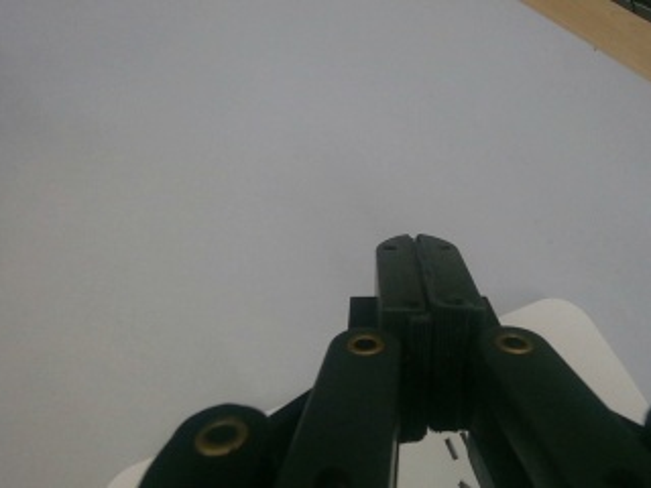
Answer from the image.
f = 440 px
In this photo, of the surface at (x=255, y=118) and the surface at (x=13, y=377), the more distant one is the surface at (x=255, y=118).
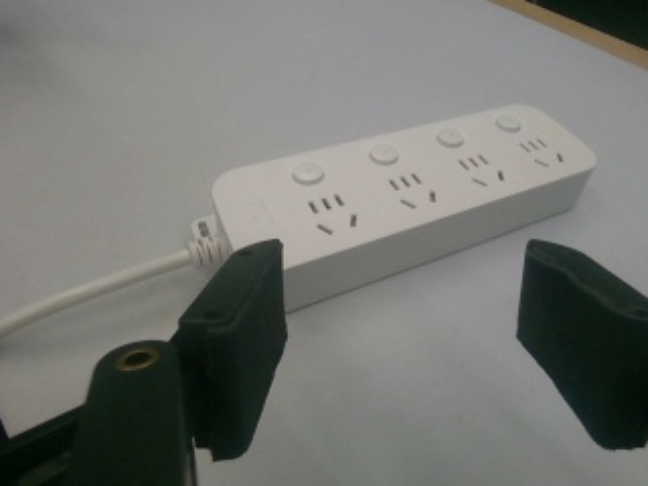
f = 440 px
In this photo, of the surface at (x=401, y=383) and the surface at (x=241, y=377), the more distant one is the surface at (x=401, y=383).
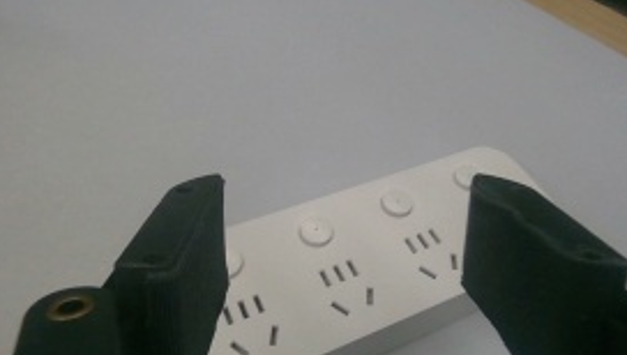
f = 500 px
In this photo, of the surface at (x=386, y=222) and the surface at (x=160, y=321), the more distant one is the surface at (x=386, y=222).
